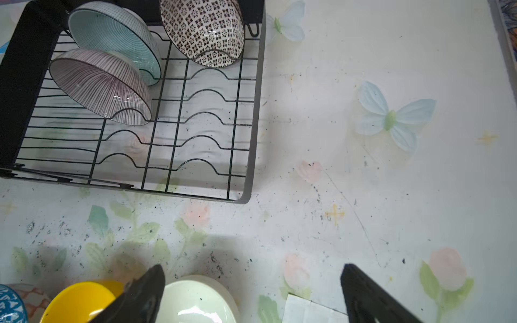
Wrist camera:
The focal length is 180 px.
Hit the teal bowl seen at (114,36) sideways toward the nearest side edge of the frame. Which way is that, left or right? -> left
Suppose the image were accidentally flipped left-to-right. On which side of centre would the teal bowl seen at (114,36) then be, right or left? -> right
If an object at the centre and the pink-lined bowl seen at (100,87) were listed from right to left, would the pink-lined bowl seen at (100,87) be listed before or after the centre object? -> after
